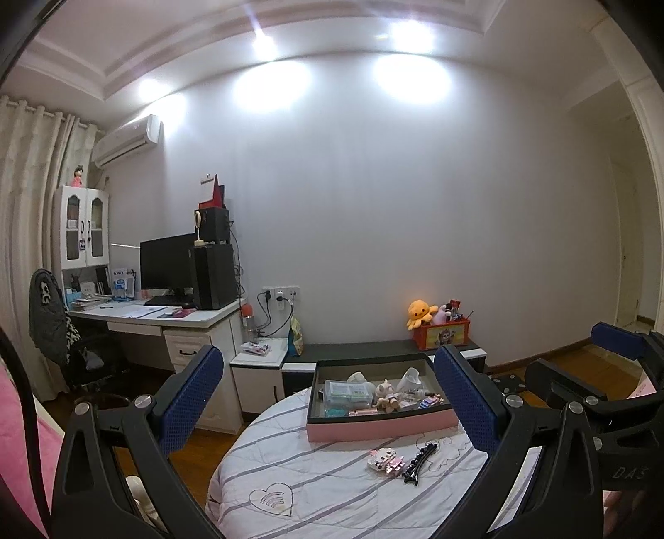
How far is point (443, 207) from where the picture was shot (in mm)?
1476

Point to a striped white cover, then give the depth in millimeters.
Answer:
(315,489), 262 millimeters

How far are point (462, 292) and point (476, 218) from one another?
50.3 centimetres

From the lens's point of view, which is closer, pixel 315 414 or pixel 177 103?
pixel 315 414

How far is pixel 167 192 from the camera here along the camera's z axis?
1599mm

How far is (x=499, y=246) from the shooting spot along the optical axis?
1467mm

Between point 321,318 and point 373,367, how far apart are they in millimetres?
1018

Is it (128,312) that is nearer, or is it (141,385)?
(128,312)

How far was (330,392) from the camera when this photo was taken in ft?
1.391

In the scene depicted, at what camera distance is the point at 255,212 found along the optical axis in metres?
1.559

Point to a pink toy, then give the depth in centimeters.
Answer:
(383, 458), 29.7 centimeters

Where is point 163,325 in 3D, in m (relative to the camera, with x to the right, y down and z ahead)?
(-0.843, 0.270, 1.115)

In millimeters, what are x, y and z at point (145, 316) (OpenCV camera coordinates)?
(-1013, 245, 1158)

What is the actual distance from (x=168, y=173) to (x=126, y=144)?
57.5 cm

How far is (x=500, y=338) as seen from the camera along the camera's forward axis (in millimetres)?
1525

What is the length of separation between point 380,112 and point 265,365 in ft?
5.637

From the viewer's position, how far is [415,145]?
1.453 meters

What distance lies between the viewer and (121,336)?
1789 mm

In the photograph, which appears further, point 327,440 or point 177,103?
point 177,103

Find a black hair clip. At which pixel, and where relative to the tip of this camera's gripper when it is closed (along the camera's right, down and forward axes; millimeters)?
[419,462], offset (140, 247, 155)

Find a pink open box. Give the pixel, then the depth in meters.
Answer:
(380, 429), 0.365 meters
